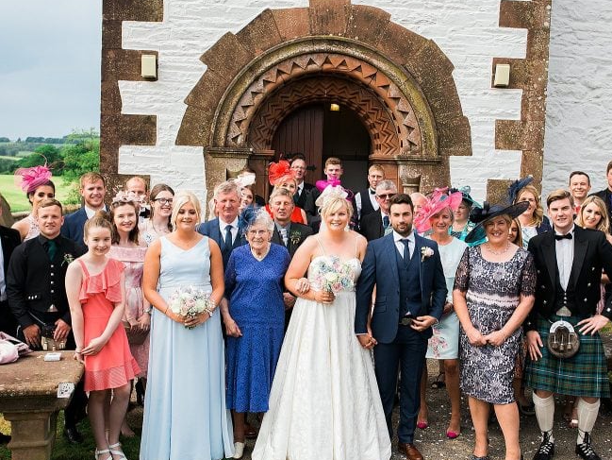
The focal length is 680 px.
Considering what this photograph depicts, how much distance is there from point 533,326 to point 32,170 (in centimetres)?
388

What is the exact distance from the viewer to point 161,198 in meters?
5.19

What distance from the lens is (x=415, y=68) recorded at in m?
7.48

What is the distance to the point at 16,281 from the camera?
4.50m

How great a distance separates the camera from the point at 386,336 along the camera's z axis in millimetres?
4411

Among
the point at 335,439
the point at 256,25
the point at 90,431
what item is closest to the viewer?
the point at 335,439

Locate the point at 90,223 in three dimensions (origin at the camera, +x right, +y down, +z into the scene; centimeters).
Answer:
(-136, -4, 436)

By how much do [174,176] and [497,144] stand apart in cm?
360

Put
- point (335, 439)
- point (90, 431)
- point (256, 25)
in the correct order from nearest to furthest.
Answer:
point (335, 439), point (90, 431), point (256, 25)

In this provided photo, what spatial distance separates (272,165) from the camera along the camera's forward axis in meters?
6.34

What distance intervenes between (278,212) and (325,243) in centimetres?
83

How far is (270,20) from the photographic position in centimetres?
743

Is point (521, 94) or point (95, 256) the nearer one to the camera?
point (95, 256)

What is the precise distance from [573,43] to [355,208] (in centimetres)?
388

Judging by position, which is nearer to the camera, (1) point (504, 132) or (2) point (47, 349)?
(2) point (47, 349)

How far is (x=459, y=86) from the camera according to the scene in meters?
7.53

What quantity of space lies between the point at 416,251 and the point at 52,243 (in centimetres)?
243

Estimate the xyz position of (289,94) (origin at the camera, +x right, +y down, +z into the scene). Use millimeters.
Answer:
(-179, -1529, 7750)

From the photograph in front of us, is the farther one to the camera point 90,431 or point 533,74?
point 533,74

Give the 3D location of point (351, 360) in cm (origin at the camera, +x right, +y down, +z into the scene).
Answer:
(29, 84, 439)

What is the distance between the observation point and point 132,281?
4.81 m

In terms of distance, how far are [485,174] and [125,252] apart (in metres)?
4.42

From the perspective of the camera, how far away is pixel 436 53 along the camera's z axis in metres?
7.49
